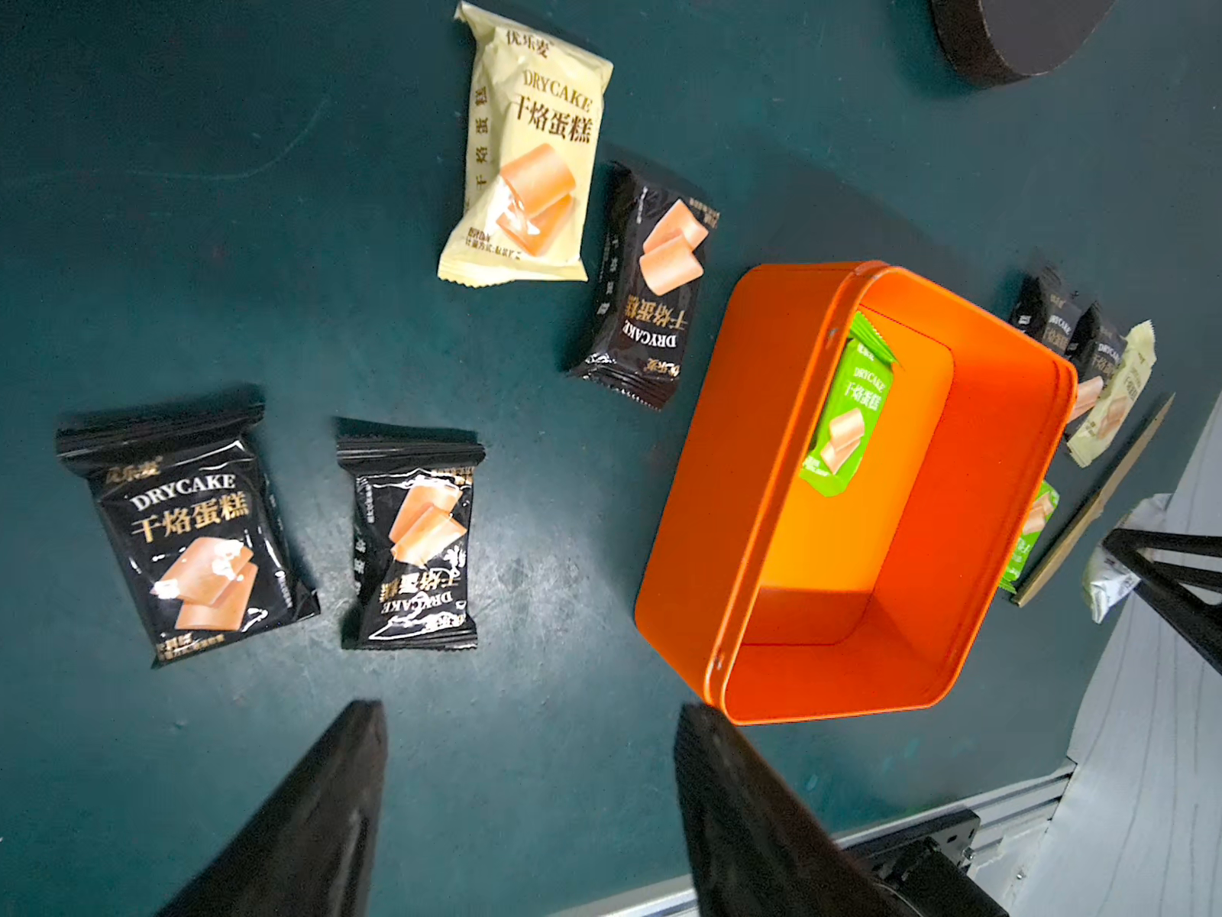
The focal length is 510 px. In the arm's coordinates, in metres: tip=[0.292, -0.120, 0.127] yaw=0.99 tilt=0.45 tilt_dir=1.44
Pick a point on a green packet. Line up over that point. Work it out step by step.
Green packet: at (864, 371)
Spot straight below the gripper: (423, 523)
Error right in the image ≈ 0.218 m
Error up in the image ≈ 0.038 m
Image right, in the arm's axes = (cos(yaw), sin(yaw)) = (cos(0.99), sin(0.99)) = (0.549, 0.836)
Image up, in the arm's axes = (-sin(yaw), cos(yaw)) = (-0.836, 0.549)
Move = error right * image right + error up * image up = 0.218 * (0.549, 0.836) + 0.038 * (-0.836, 0.549) = (0.088, 0.203) m
Target = tip + move = (0.292, -0.120) + (0.088, 0.203) = (0.380, 0.083) m
Distance to move = sqrt(0.088^2 + 0.203^2) = 0.221 m
Lined up before moving (within 0.02 m)? 0.221 >= 0.02, so no
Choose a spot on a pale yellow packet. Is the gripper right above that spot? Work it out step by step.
Pale yellow packet: at (538, 81)
Spot straight below the gripper: (423, 523)
Error right in the image ≈ 0.044 m
Error up in the image ≈ 0.133 m
Image right, in the arm's axes = (cos(yaw), sin(yaw)) = (cos(0.99), sin(0.99)) = (0.549, 0.836)
Image up, in the arm's axes = (-sin(yaw), cos(yaw)) = (-0.836, 0.549)
Move = error right * image right + error up * image up = 0.044 * (0.549, 0.836) + 0.133 * (-0.836, 0.549) = (-0.087, 0.110) m
Target = tip + move = (0.292, -0.120) + (-0.087, 0.110) = (0.205, -0.010) m
Distance to move = sqrt((-0.087)^2 + 0.110^2) = 0.140 m
Lined up (within 0.02 m)? 0.140 >= 0.02, so no
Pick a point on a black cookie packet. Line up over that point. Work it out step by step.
Black cookie packet: at (661, 224)
Spot straight below the gripper: (423, 523)
Error right in the image ≈ 0.095 m
Error up in the image ≈ 0.096 m
Image right, in the arm's axes = (cos(yaw), sin(yaw)) = (cos(0.99), sin(0.99)) = (0.549, 0.836)
Image up, in the arm's axes = (-sin(yaw), cos(yaw)) = (-0.836, 0.549)
Move = error right * image right + error up * image up = 0.095 * (0.549, 0.836) + 0.096 * (-0.836, 0.549) = (-0.028, 0.132) m
Target = tip + move = (0.292, -0.120) + (-0.028, 0.132) = (0.264, 0.012) m
Distance to move = sqrt((-0.028)^2 + 0.132^2) = 0.135 m
Lined up before moving (within 0.02 m)? 0.135 >= 0.02, so no
